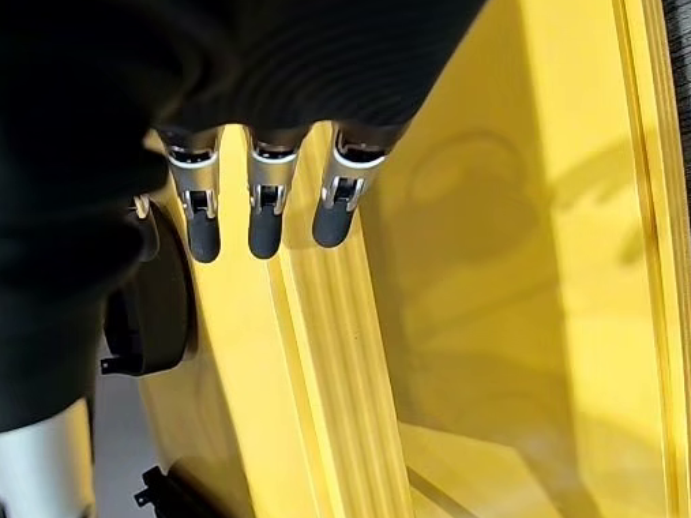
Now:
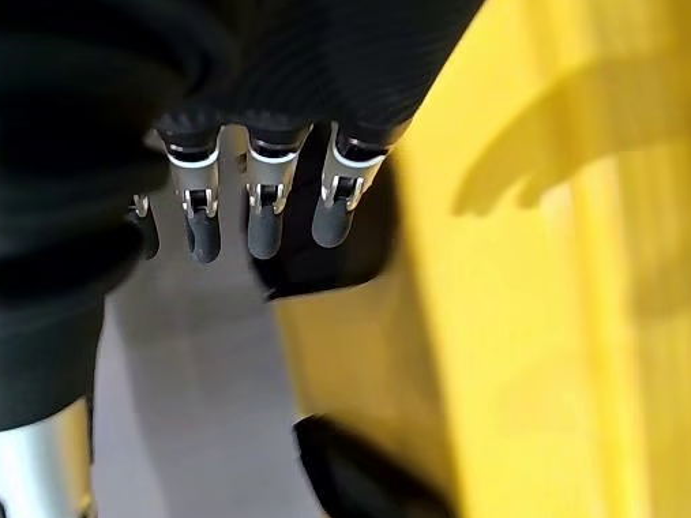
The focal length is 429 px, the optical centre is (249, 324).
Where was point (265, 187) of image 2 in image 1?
on the gripper
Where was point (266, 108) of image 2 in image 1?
on the gripper
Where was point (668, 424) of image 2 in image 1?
out of view
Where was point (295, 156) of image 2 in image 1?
on the gripper
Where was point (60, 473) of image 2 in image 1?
on the gripper
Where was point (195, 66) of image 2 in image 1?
on the gripper
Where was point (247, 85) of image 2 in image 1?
on the gripper
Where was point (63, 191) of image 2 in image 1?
on the gripper
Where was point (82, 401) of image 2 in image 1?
on the gripper
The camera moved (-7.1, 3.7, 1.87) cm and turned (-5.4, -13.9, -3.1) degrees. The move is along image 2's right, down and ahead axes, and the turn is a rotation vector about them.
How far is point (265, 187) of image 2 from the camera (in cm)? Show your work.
Match in image 1: it moves with the camera, so can't triangulate
Depth ≈ 16.4 cm
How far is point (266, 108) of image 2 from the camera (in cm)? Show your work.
Match in image 1: it moves with the camera, so can't triangulate
Depth ≈ 7.7 cm
